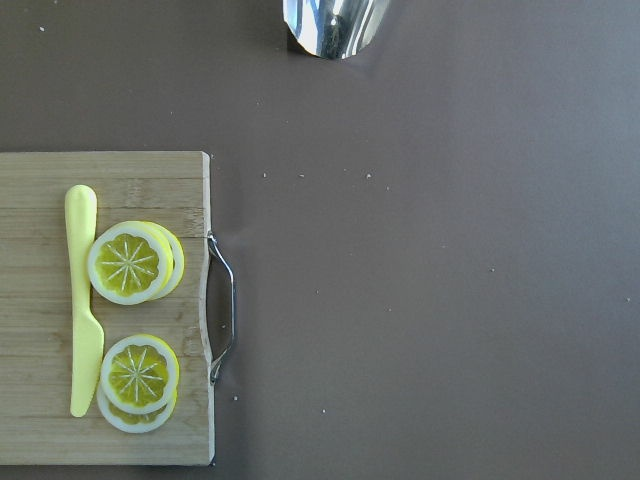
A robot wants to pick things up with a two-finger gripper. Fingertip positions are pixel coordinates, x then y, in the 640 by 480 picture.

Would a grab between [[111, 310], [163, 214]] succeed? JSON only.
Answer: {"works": true}

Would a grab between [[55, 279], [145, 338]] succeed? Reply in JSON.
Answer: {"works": false, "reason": "misses"}

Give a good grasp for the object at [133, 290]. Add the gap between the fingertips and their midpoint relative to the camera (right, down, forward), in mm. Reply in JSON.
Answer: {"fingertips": [[126, 207], [148, 316]], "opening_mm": 82, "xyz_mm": [-136, 18, 343]}

